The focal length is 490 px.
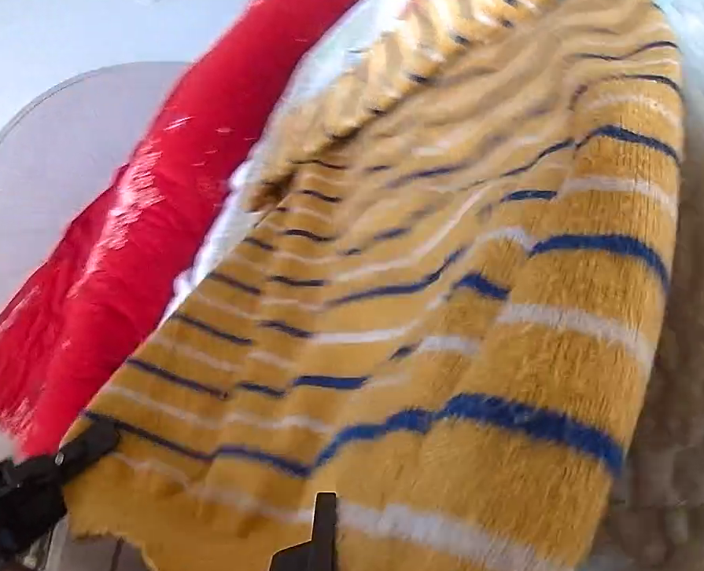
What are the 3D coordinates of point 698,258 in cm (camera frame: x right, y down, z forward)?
(9.6, -1.3, 10.9)

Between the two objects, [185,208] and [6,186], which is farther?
[6,186]

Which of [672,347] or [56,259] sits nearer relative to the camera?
[672,347]

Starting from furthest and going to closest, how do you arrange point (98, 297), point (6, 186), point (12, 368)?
point (6, 186) → point (12, 368) → point (98, 297)

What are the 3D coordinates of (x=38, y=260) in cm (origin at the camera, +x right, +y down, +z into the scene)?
(-98.5, -12.5, 130.9)

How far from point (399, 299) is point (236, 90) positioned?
64.1cm

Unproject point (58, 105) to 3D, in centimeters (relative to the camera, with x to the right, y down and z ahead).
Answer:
(-103.9, -71.2, 144.5)

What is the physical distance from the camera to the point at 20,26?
4.603 ft

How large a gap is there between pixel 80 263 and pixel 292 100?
597mm

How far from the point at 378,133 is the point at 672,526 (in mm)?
311

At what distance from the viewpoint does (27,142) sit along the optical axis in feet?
4.45

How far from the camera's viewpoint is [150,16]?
1.78 m

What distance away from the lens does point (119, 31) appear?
167.4 cm

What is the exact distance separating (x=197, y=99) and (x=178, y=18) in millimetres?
1608

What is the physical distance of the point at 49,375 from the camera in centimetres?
59.2

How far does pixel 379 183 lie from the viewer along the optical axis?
29.4 cm

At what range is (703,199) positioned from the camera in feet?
0.37

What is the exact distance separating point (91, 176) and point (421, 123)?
1529 mm

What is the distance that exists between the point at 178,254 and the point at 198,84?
0.29 m

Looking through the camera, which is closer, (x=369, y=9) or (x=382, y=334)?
(x=382, y=334)

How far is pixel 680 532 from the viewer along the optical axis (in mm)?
79

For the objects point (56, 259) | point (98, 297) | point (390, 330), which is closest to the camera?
point (390, 330)

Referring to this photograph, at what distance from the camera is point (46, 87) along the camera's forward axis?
143.8cm
